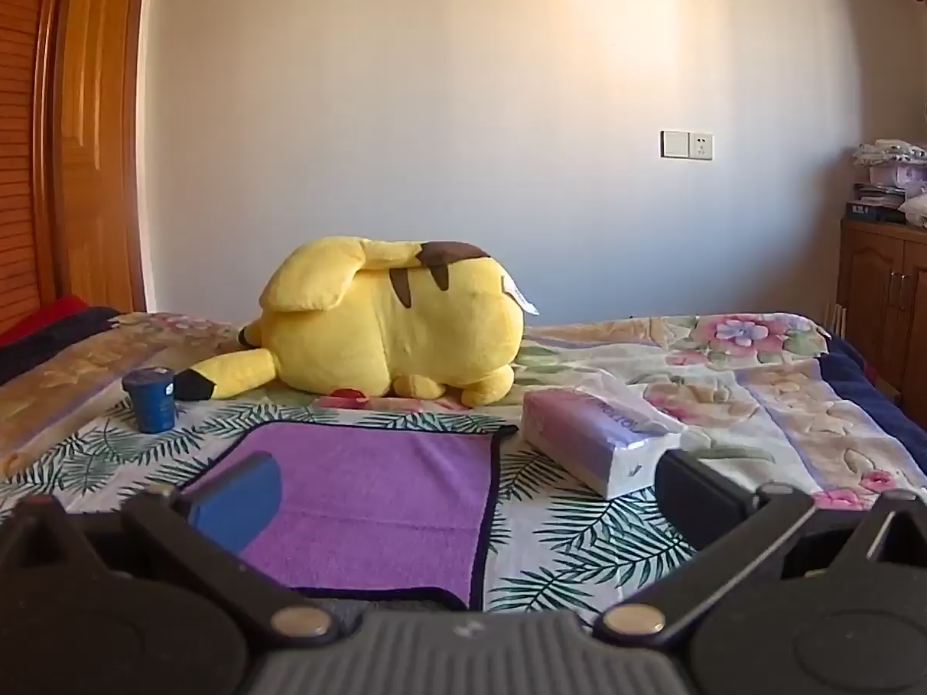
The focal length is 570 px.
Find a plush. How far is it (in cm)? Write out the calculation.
Position in the image: (414, 319)
Endpoints: (354, 389), (358, 238)
Size in pixels = sqrt((358 - 354)^2 + (389 - 238)^2) = 151 px
Actual size ≈ 21.2 cm
Distance from the camera = focal length * actual size / size in pixels = 570 * 21.2 / 151 = 80.0 cm
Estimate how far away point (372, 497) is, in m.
0.47
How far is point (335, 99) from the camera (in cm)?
167.6
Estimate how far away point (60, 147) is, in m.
0.83
